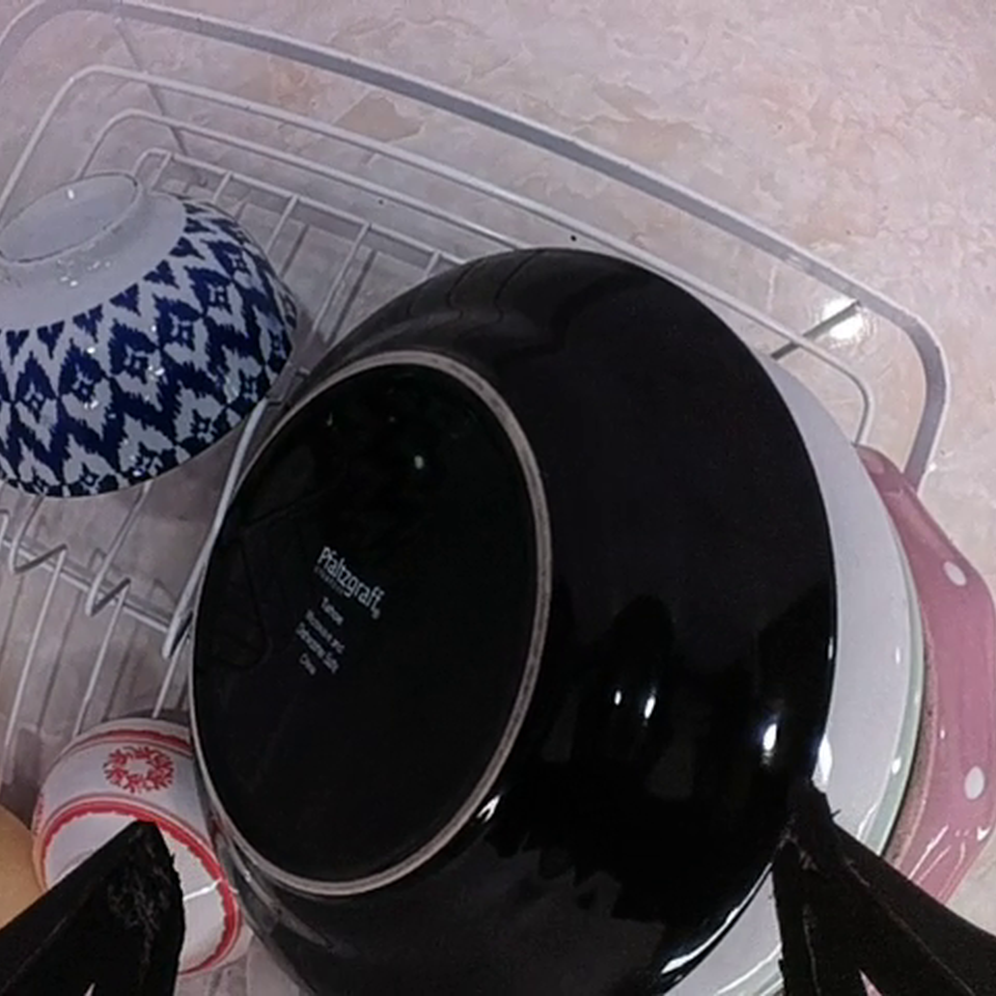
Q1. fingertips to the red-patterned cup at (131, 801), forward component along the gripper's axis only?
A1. 9.4 cm.

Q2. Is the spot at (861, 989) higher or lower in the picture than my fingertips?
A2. Lower.

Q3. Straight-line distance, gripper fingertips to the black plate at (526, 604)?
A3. 5.0 cm.

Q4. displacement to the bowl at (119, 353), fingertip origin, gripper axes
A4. Left: 8.8 cm, up: 4.5 cm, forward: 10.8 cm.

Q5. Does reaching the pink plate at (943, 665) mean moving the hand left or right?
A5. Right.

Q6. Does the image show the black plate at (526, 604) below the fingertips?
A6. No.

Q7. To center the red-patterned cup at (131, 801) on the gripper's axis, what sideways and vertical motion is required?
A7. Left: 11.7 cm, down: 10.6 cm.

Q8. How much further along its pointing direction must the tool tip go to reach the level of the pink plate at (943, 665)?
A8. 3.6 cm.

